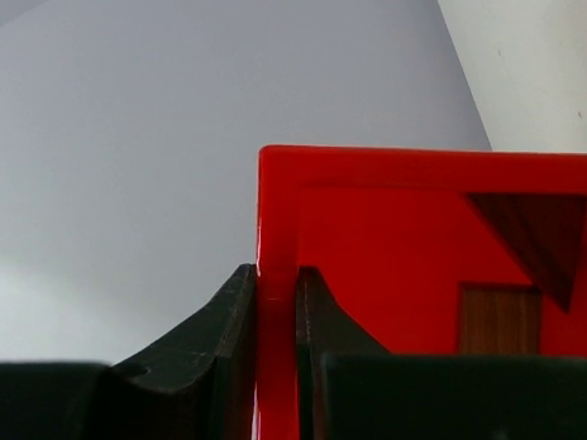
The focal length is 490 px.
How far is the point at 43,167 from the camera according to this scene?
2.189ft

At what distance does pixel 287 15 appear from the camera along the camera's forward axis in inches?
22.67

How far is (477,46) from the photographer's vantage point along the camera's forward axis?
389 mm

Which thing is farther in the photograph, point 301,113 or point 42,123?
point 42,123

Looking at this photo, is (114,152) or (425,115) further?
(114,152)

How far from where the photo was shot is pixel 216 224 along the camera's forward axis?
617mm

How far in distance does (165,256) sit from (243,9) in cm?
32.0

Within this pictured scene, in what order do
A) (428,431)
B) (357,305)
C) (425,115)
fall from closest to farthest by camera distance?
(428,431), (357,305), (425,115)

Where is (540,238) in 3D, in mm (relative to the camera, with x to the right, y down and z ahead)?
(85, 6, 167)

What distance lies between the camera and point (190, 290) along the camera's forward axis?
0.633m

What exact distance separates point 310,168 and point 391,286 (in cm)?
8.2

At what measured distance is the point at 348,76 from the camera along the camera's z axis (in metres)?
0.566

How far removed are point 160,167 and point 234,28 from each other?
0.195 meters

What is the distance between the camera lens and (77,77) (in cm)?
64.5

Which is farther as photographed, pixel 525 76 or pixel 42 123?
pixel 42 123

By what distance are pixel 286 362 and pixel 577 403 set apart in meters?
0.102

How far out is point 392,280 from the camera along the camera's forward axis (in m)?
0.185

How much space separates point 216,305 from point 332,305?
0.025 meters

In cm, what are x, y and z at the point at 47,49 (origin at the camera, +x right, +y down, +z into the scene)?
(-32.6, -22.5, 65.2)

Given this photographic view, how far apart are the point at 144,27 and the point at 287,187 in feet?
1.901

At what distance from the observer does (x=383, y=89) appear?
557mm

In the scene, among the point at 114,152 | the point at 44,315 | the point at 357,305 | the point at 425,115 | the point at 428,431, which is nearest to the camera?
the point at 428,431

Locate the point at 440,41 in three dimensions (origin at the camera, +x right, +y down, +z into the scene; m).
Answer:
(0.162, -0.197, 0.535)
